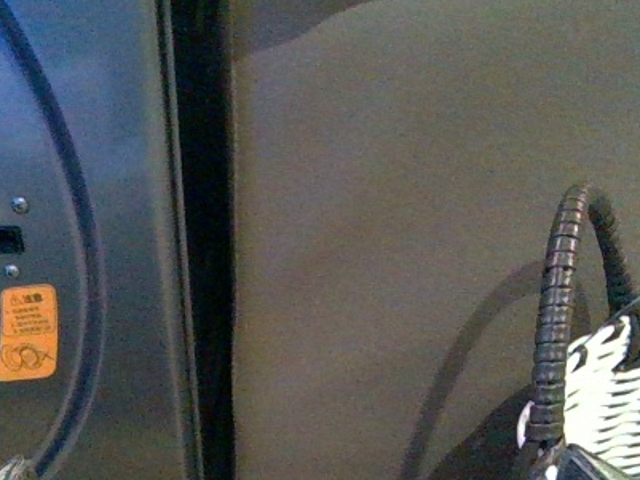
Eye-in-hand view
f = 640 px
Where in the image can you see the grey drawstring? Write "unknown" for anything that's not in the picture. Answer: unknown
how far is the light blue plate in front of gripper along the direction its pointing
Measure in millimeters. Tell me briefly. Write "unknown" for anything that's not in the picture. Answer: unknown
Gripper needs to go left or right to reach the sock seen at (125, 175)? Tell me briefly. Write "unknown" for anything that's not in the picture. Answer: unknown
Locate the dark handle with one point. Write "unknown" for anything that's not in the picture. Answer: (549, 318)
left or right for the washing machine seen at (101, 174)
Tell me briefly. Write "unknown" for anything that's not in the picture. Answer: Left, I think.
